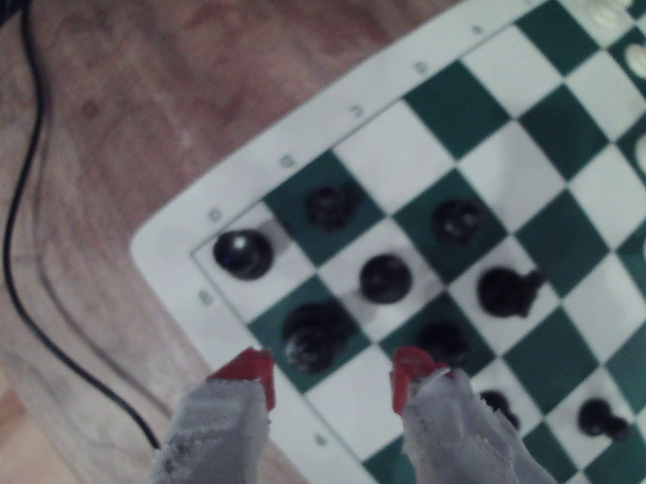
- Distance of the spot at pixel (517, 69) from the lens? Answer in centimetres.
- About 23.3 centimetres.
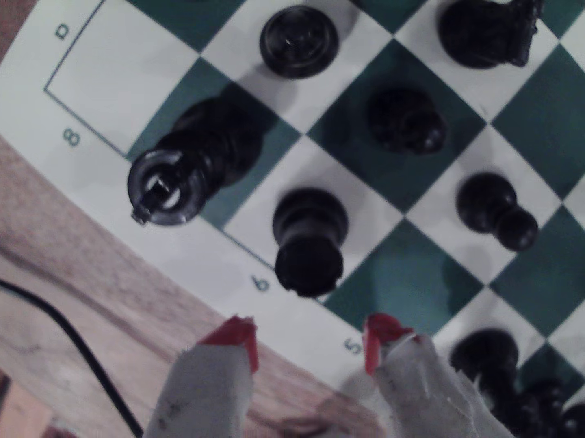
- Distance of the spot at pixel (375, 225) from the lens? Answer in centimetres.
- About 14.5 centimetres.
